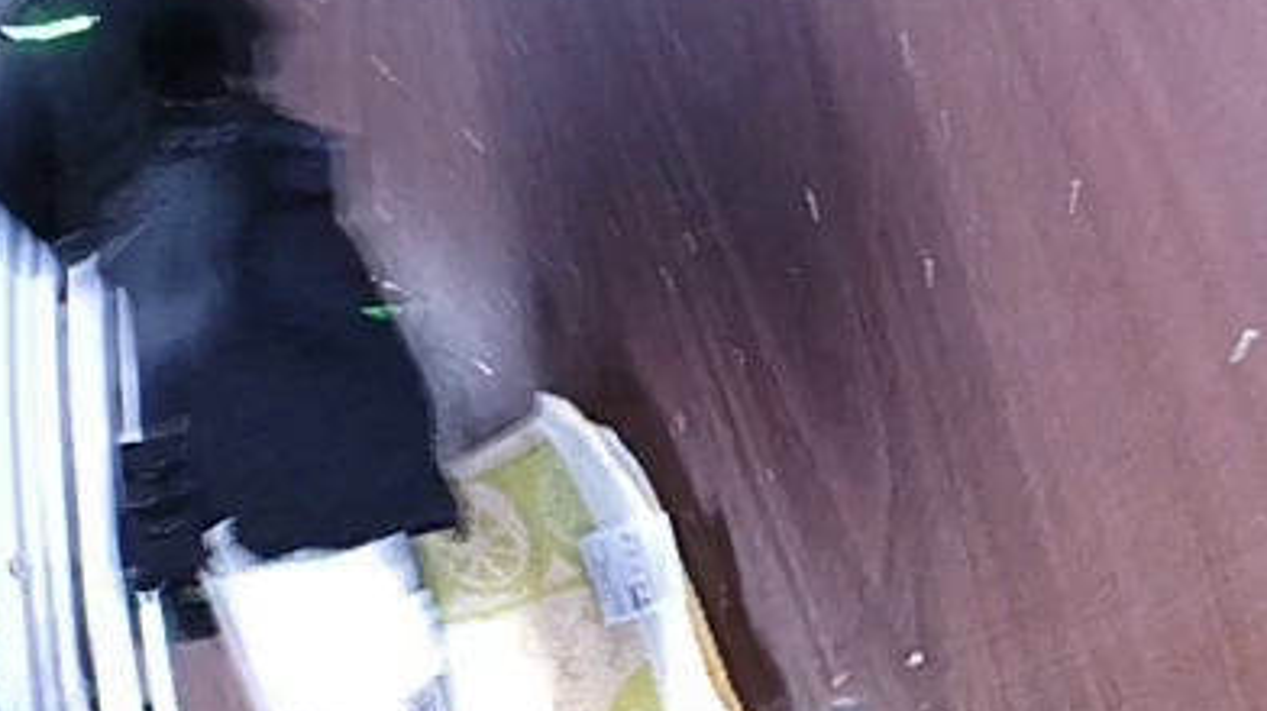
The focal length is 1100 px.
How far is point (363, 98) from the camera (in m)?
0.445
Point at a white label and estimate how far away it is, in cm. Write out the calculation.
Pixel: (631, 557)
Edge pixels: (620, 523), (650, 612)
Apparent size = sqrt((650 - 620)**2 + (612 - 523)**2) = 94 px
True size ~ 3.1 cm
Distance = focal length * true size / apparent size = 1100 * 3.1 / 94 = 36.3 cm
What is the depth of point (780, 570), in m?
0.344
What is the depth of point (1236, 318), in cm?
34.1
